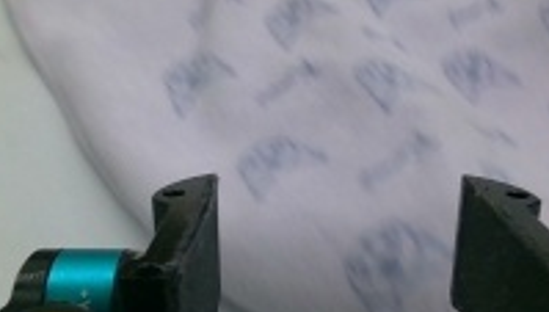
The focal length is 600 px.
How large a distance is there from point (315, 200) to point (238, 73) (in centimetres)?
6.5

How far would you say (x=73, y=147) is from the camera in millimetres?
217

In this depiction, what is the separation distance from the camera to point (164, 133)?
0.725 ft

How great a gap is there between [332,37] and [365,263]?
0.104 metres

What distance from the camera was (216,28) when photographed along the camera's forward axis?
0.255 metres

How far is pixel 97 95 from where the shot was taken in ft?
0.760

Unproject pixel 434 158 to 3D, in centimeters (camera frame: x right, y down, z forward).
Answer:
(5.8, 0.1, 21.7)

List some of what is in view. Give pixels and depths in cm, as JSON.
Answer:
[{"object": "cloth", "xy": [467, 73], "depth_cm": 24.3}]

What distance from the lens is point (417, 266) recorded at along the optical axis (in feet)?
0.625

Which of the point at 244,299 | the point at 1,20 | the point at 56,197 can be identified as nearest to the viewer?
the point at 244,299

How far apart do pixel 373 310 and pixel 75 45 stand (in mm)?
159

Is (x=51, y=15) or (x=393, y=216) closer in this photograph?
(x=393, y=216)

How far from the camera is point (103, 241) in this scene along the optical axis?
194 millimetres

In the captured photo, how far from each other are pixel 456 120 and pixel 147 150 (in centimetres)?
11.6

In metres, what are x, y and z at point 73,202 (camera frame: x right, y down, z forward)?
(-0.068, 0.016, 0.203)

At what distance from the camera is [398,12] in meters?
0.264

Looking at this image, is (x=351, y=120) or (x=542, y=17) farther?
(x=542, y=17)

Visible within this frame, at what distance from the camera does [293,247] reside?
0.637 ft
